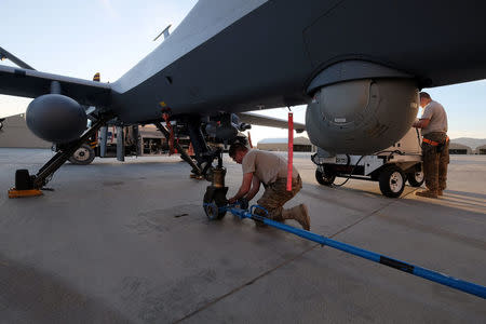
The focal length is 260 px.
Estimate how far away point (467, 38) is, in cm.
160.8
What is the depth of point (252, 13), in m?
2.095
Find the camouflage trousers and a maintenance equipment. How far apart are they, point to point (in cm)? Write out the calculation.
Camouflage trousers: pixel (435, 162), depth ≈ 421.5 cm
Maintenance equipment: pixel (376, 165), depth ≈ 425.5 cm
Offset across the image ≈ 95.3 cm
Depth offset = 425.5 - 421.5 = 4.0 cm
Total distance = √(offset across the image² + depth offset²) = √(95.3² + 4.0²) = 95.4 cm
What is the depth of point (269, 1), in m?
1.990
